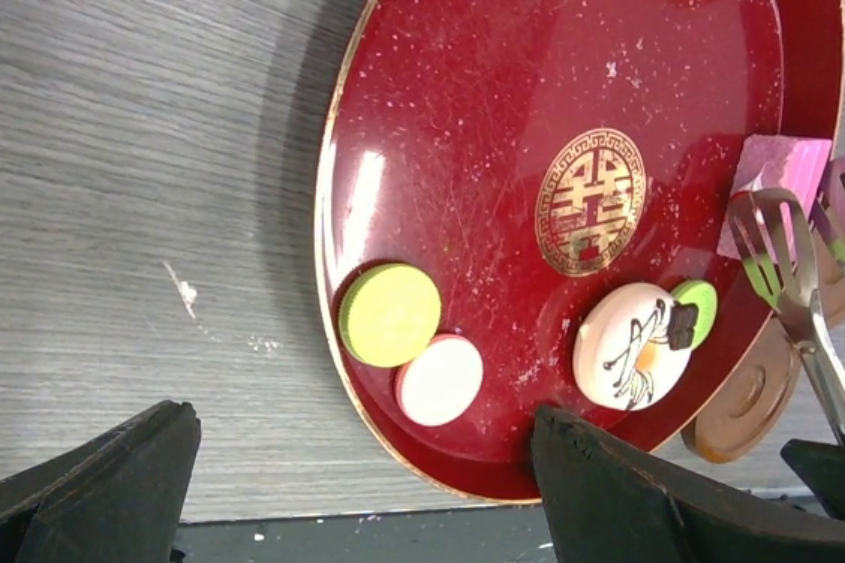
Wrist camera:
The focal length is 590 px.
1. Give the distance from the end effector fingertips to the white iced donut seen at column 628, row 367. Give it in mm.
190 mm
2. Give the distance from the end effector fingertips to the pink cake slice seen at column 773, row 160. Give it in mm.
285 mm
